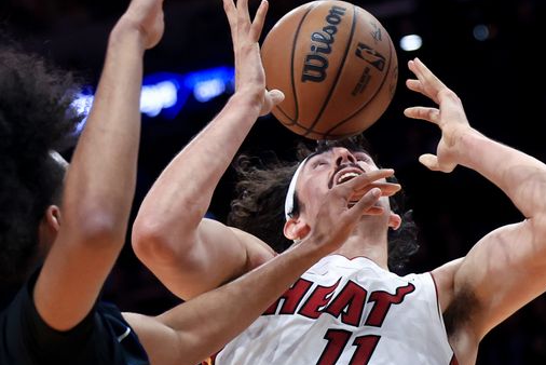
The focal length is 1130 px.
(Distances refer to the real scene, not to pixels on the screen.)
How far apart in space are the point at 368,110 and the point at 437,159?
331mm

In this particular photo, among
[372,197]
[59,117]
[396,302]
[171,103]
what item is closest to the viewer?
[59,117]

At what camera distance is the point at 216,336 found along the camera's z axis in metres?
2.63

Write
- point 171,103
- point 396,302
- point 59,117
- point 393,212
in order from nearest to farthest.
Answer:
point 59,117 < point 396,302 < point 393,212 < point 171,103

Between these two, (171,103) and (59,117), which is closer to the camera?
(59,117)

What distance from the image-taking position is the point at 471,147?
359cm

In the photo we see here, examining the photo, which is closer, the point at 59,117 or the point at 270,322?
the point at 59,117

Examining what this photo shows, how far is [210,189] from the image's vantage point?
10.3 ft

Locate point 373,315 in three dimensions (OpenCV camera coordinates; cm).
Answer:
(31, 41, 347)

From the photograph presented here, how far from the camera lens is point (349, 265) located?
3687 millimetres

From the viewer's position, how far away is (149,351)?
2.46 meters

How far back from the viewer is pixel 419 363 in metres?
3.39

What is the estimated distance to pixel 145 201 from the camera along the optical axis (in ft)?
10.4

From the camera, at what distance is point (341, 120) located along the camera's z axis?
384 centimetres

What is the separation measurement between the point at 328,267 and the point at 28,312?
1738mm

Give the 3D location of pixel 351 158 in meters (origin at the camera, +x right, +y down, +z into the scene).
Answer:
(0.27, -0.08, 3.92)

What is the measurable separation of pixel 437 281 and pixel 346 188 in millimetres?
679

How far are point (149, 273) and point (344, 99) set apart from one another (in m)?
7.26

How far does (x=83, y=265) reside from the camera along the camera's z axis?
201 cm

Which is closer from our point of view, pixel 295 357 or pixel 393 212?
pixel 295 357

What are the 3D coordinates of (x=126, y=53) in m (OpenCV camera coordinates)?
(-0.28, -0.25, 2.17)

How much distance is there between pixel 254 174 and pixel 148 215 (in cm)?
126

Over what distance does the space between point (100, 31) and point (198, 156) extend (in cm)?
1032
